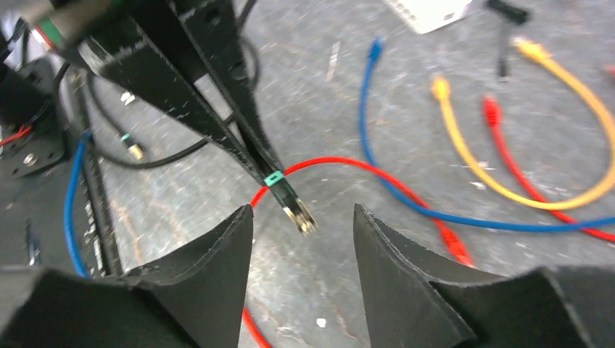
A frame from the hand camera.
Input: would 0.3m of forward travel leave the gripper short of the red plug @ (489, 104)
A) Yes B) No
Output: B
Input: Exercise: find the lateral displacement from the fingertips to the red plug @ (489, 104).
A) 0.20m to the right B) 0.20m to the left
Output: A
